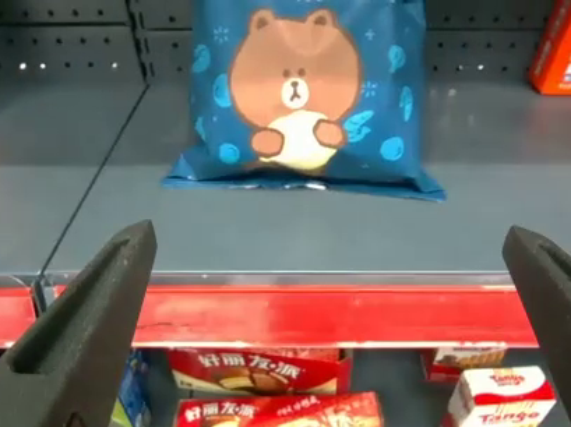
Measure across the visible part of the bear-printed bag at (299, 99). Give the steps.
Physical size ≈ 14.7 cm
Edge pixels: (190, 99), (422, 99)
Apparent size = 422 - 190 = 232 px
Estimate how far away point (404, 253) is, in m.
0.27
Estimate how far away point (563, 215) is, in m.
0.31
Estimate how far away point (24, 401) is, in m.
0.07
